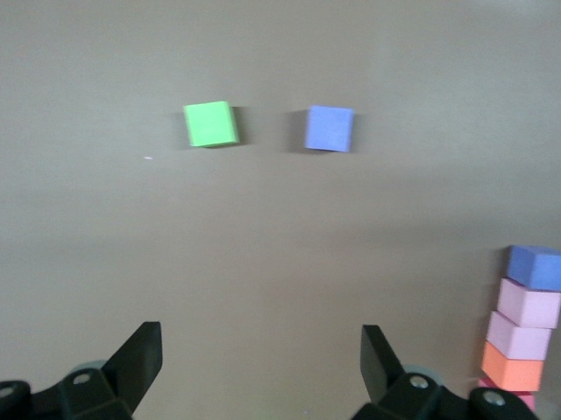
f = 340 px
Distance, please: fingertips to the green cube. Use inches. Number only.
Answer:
15.7
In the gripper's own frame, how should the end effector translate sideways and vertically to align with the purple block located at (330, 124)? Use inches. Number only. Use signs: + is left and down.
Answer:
[-3.1, -6.4]
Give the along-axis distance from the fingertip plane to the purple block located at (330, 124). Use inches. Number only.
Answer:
13.8
